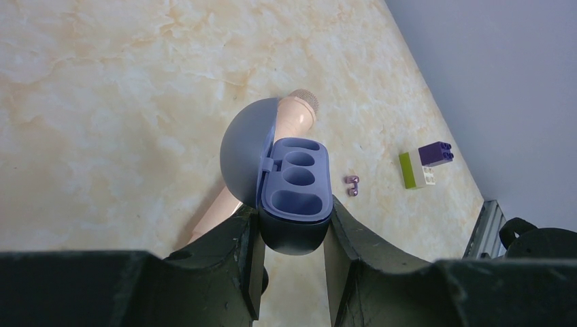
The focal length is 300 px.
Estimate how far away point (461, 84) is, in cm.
73.1
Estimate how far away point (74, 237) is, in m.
0.212
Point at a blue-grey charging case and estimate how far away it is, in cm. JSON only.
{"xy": [275, 174], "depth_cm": 11.9}
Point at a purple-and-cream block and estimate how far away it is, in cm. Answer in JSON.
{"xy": [435, 153], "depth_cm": 48.2}
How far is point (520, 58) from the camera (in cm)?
64.2
